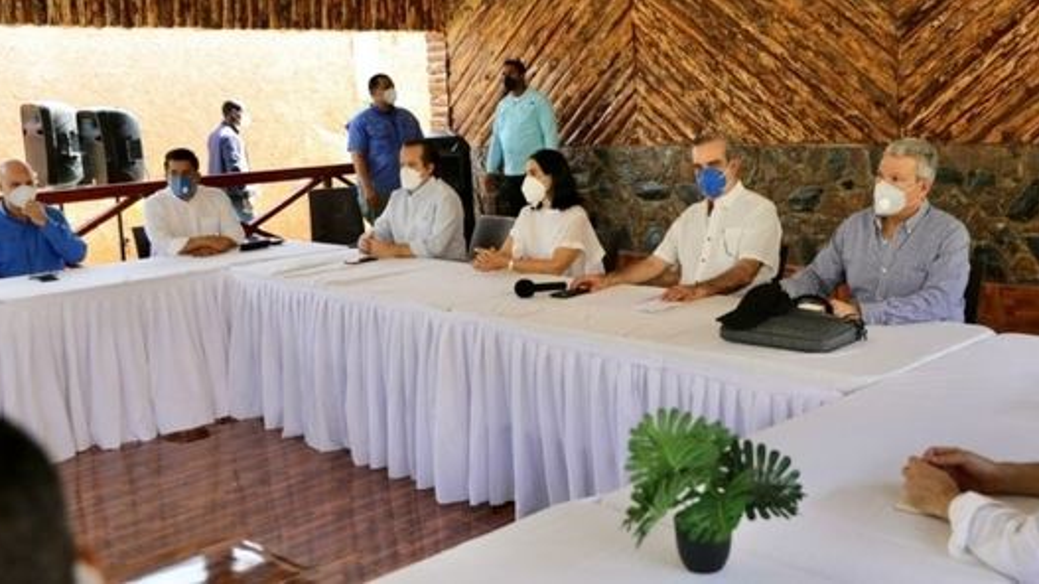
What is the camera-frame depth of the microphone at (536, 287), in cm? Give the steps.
Edge pixels: (513, 285), (566, 289)
True span across the line of sight ≈ 17.3 cm
Span in the image = √((566 − 513)² + (289 − 285)²) = 53 px
Focal length ≈ 1100 px
Distance = focal length × true span ÷ span in the image = 1100 × 17.3 ÷ 53 = 359.1 cm
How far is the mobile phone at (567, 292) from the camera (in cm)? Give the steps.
Edge pixels: (549, 295), (590, 291)
True span across the line of sight ≈ 13.8 cm
Span in the image = √((590 − 549)² + (295 − 291)²) = 41 px
Distance = focal length × true span ÷ span in the image = 1100 × 13.8 ÷ 41 = 370.2 cm
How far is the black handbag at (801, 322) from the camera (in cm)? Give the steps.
Edge pixels: (719, 318), (865, 336)
True span across the line of sight ≈ 37.7 cm
Span in the image = √((865 − 719)² + (336 − 318)²) = 147 px
Distance = focal length × true span ÷ span in the image = 1100 × 37.7 ÷ 147 = 282.1 cm
